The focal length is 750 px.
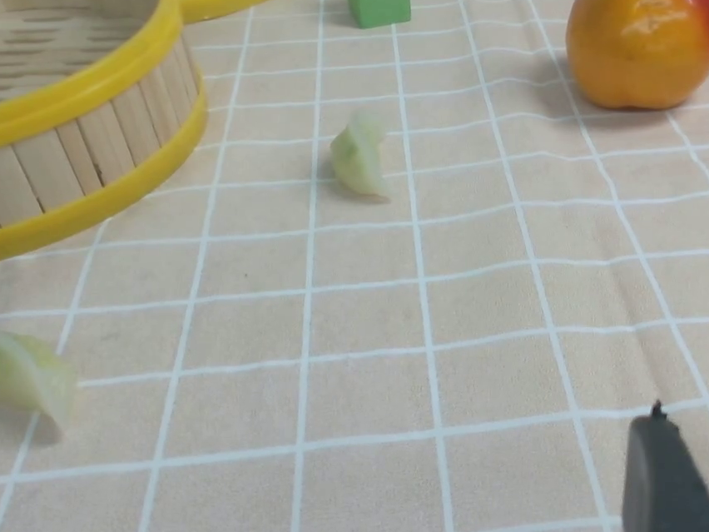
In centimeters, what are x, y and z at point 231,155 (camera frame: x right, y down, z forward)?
(-6.3, -5.7, 40.6)

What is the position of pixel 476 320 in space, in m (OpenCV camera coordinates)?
(0.048, 0.022, 0.293)

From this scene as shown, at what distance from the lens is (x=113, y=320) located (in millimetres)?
320

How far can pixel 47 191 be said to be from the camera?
1.157 feet

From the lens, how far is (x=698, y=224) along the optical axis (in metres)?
0.32

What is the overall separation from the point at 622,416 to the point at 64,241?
10.17 inches

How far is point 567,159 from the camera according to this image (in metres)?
0.37

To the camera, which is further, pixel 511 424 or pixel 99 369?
pixel 99 369

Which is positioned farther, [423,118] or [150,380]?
[423,118]

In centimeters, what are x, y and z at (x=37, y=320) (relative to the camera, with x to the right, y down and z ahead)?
(-12.8, 2.2, 32.5)

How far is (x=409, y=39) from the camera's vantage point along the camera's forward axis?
490mm

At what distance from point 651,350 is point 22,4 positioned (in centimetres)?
42.7

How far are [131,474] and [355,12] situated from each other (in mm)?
353

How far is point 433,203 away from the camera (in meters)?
0.35

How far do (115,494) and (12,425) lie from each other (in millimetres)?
55

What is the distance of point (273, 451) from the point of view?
0.26 metres

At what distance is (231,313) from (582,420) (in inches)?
5.75

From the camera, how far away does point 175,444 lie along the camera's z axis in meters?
0.27

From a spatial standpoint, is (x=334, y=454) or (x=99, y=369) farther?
(x=99, y=369)

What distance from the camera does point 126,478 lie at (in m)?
0.26

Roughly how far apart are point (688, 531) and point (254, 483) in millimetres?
190

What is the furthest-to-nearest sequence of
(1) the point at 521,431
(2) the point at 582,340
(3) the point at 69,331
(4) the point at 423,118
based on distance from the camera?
(4) the point at 423,118, (3) the point at 69,331, (2) the point at 582,340, (1) the point at 521,431

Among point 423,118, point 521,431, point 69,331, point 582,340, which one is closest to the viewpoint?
point 521,431
